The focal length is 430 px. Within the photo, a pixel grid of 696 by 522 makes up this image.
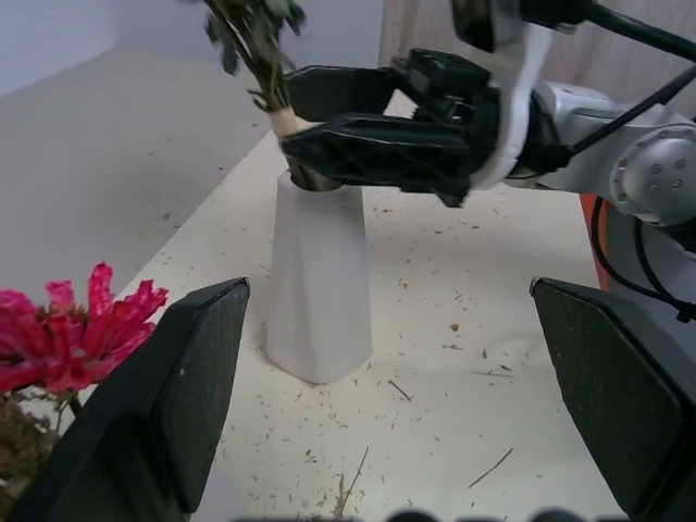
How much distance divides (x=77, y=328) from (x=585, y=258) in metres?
0.42

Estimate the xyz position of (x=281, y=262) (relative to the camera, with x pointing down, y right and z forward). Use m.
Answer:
(0.000, -0.037, 0.237)

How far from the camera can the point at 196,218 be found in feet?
1.37

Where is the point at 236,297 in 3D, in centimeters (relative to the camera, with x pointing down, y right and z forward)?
(0.8, -2.5, 9.5)

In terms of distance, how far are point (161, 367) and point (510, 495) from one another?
247mm

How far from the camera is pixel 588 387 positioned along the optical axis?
0.08 metres

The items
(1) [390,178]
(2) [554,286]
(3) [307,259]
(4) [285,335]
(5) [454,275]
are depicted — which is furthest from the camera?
(5) [454,275]

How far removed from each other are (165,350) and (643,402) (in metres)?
0.07

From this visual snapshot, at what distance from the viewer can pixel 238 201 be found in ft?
1.45

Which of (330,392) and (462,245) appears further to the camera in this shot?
(462,245)

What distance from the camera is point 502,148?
18.4cm

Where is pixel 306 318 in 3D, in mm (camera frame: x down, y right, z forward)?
(33, -24, 249)

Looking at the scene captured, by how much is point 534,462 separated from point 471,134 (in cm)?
20.1

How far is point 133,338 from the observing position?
10.4cm

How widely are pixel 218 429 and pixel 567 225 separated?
43.8 cm

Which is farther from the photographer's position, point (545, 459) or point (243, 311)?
point (545, 459)

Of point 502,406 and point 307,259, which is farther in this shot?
point 502,406

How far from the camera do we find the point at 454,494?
24.3 centimetres

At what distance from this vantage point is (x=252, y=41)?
0.562 ft

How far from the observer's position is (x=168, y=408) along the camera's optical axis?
0.06 m

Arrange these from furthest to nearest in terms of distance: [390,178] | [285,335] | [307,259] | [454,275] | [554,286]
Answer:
[454,275] → [285,335] → [307,259] → [390,178] → [554,286]

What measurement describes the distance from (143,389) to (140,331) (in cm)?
5.1

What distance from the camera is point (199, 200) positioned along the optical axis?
44.1cm
